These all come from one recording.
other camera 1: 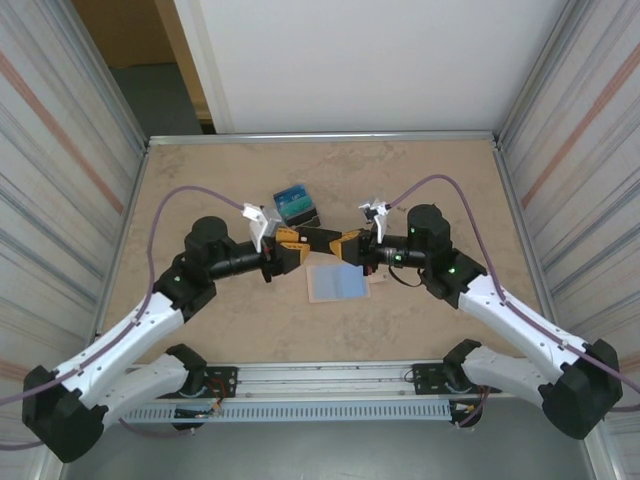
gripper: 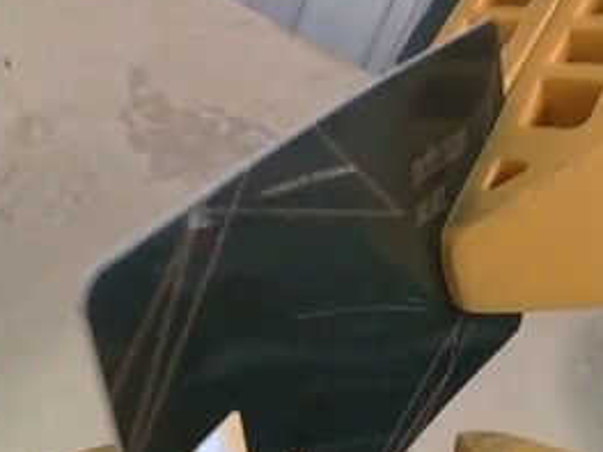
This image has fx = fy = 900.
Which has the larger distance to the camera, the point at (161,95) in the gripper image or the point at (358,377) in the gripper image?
point at (161,95) in the gripper image

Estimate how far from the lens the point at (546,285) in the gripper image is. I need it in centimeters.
13.4

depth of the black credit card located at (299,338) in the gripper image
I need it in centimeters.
10.2

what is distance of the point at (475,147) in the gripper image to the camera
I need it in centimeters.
13.3

